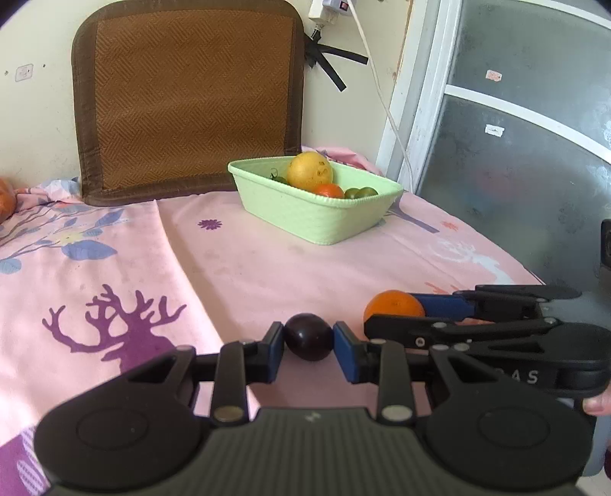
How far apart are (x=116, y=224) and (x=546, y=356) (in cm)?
36.5

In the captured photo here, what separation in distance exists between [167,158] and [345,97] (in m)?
0.383

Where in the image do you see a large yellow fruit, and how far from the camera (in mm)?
[309, 169], 364 mm

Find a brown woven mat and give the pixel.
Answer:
(187,95)

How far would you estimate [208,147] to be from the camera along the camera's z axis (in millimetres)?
424

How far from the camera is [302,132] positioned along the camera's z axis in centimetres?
52.9

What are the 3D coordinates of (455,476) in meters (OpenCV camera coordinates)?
(0.027, 0.040, 0.037)

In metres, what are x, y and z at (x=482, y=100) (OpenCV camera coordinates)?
(0.344, -0.327, 0.431)

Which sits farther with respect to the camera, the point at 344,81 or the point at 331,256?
the point at 344,81

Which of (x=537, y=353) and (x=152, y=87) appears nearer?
(x=537, y=353)

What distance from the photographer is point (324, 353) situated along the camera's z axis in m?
0.147

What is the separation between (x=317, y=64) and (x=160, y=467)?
595mm

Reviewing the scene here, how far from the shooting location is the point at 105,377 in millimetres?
118

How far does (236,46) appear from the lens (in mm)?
346

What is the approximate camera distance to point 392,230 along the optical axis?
0.352 m

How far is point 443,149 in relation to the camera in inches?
21.61

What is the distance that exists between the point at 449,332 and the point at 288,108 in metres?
0.468

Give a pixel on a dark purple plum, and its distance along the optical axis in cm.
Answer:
(309, 337), 14.4 cm

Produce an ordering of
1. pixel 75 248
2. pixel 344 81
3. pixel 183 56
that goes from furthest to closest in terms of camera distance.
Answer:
pixel 344 81, pixel 183 56, pixel 75 248

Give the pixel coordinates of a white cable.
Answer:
(378, 87)

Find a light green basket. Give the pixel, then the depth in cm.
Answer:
(305, 214), 26.3 cm

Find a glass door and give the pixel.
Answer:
(515, 134)

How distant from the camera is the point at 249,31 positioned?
0.338 meters
